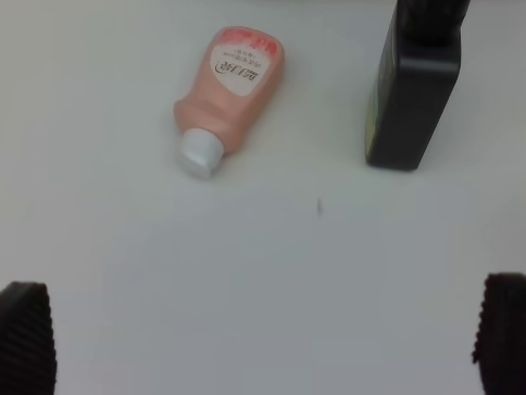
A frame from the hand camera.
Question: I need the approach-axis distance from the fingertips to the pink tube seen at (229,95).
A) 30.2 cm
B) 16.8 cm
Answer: A

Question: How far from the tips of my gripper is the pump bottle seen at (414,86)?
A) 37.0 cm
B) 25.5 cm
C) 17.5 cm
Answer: B

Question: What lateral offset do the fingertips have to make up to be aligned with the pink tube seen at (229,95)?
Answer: left by 1.3 cm

